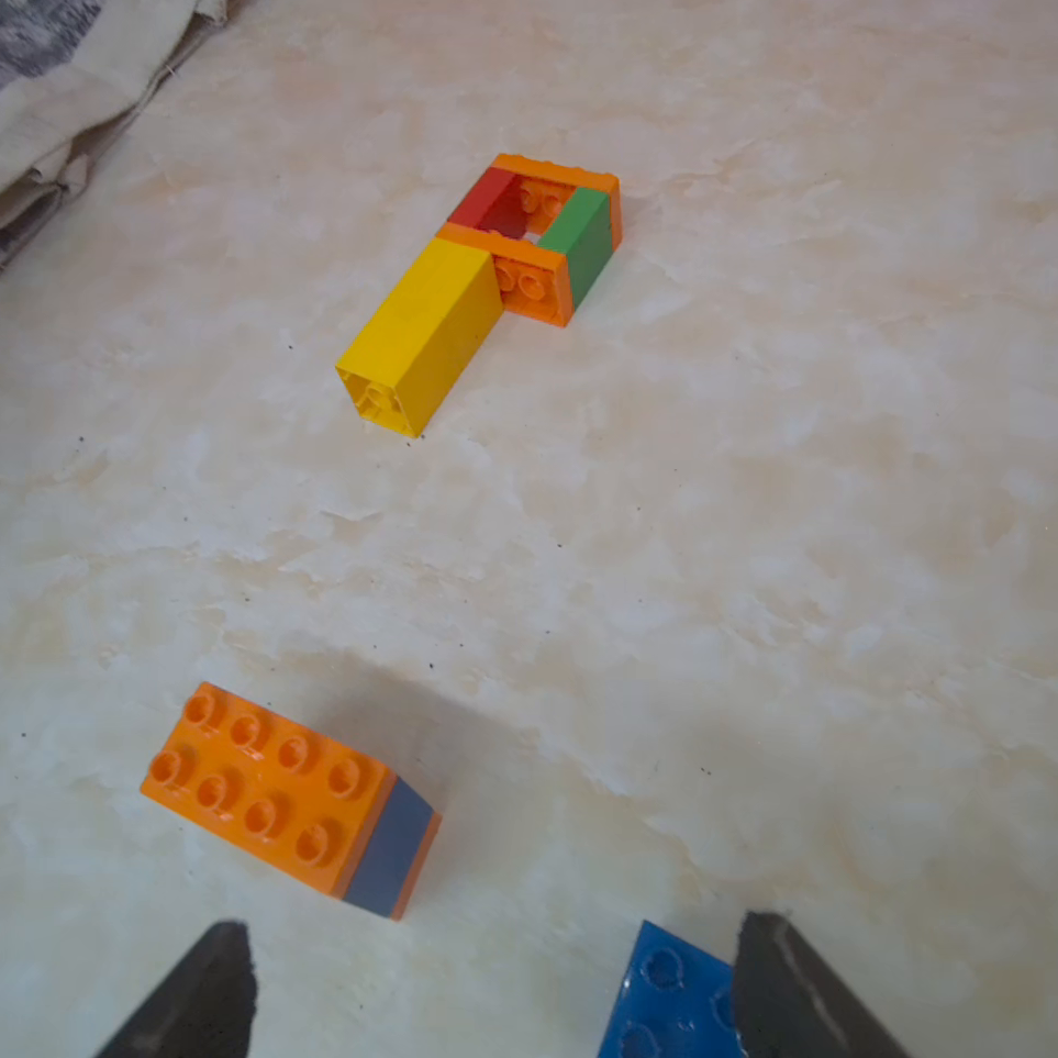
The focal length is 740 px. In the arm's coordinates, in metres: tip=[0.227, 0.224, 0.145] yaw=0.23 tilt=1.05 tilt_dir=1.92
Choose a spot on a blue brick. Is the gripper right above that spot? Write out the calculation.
Blue brick: at (669, 1053)
Going straight down, the gripper lands at: (586, 1018)
Gap right in the image: about 0.022 m
Gap up in the image: about -0.008 m
Image right, in the arm's axes = (cos(yaw), sin(yaw)) = (cos(0.23), sin(0.23)) = (0.974, 0.228)
Image up, in the arm's axes = (-sin(yaw), cos(yaw)) = (-0.228, 0.974)
Move = gap right * image right + gap up * image up = 0.022 * (0.974, 0.228) + (-0.008) * (-0.228, 0.974) = (0.023, -0.003) m
Target = tip + move = (0.227, 0.224) + (0.023, -0.003) = (0.250, 0.221) m
Length of the move = sqrt(0.023^2 + (-0.003)^2) = 0.023 m
Lined up (within 0.02 m)? 0.023 >= 0.02, so no
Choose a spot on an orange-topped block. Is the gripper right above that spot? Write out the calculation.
Orange-topped block: at (266, 782)
Going straight down, the gripper lands at: (586, 1018)
Gap right in the image: about -0.076 m
Gap up in the image: about 0.047 m
Image right, in the arm's axes = (cos(yaw), sin(yaw)) = (cos(0.23), sin(0.23)) = (0.974, 0.228)
Image up, in the arm's axes = (-sin(yaw), cos(yaw)) = (-0.228, 0.974)
Move = gap right * image right + gap up * image up = -0.076 * (0.974, 0.228) + 0.047 * (-0.228, 0.974) = (-0.085, 0.028) m
Target = tip + move = (0.227, 0.224) + (-0.085, 0.028) = (0.142, 0.252) m
Length of the move = sqrt((-0.085)^2 + 0.028^2) = 0.089 m
Lined up (within 0.02 m)? 0.089 >= 0.02, so no
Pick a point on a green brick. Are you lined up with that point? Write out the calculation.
Green brick: at (581, 233)
Going straight down, the gripper lands at: (586, 1018)
Gap right in the image: about 0.017 m
Gap up in the image: about 0.270 m
Image right, in the arm's axes = (cos(yaw), sin(yaw)) = (cos(0.23), sin(0.23)) = (0.974, 0.228)
Image up, in the arm's axes = (-sin(yaw), cos(yaw)) = (-0.228, 0.974)
Move = gap right * image right + gap up * image up = 0.017 * (0.974, 0.228) + 0.270 * (-0.228, 0.974) = (-0.045, 0.267) m
Target = tip + move = (0.227, 0.224) + (-0.045, 0.267) = (0.182, 0.491) m
Length of the move = sqrt((-0.045)^2 + 0.267^2) = 0.271 m
Lined up (within 0.02 m)? 0.271 >= 0.02, so no
